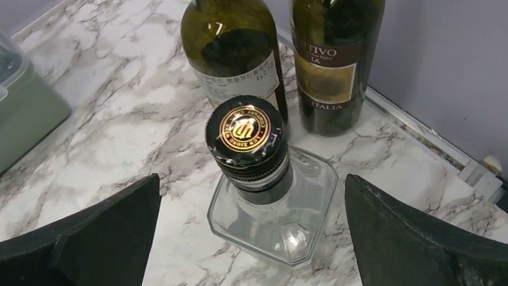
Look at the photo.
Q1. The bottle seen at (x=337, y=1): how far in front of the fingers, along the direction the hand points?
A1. Estimated 14.8 centimeters.

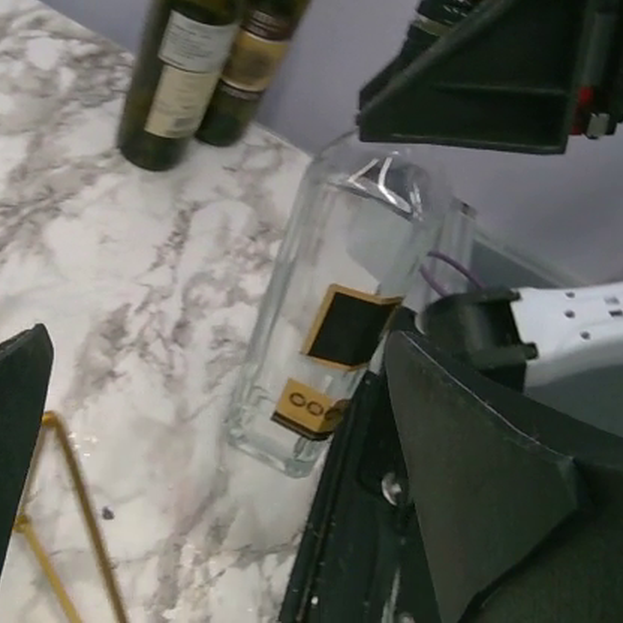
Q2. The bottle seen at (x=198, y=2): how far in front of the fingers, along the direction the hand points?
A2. Estimated 36.1 centimeters.

